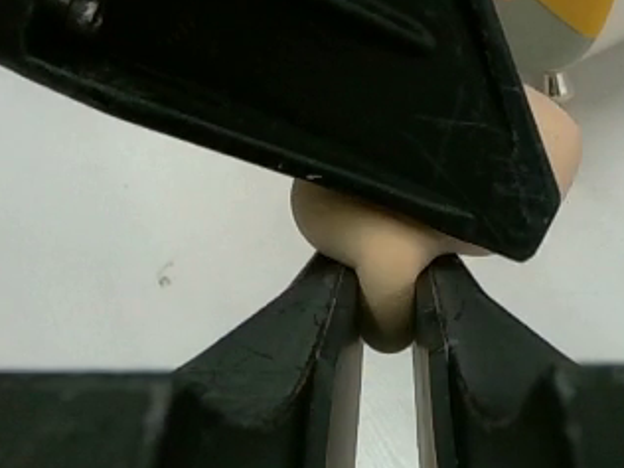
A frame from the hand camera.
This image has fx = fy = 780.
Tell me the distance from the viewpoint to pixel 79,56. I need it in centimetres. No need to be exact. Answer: 10 cm
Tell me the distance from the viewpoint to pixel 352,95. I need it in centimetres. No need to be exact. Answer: 11 cm
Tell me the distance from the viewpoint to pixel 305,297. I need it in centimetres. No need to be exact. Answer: 11 cm
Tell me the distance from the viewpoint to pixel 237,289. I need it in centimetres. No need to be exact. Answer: 49 cm
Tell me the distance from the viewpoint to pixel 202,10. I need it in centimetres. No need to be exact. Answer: 10 cm
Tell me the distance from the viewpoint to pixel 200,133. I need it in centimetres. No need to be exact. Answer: 11 cm
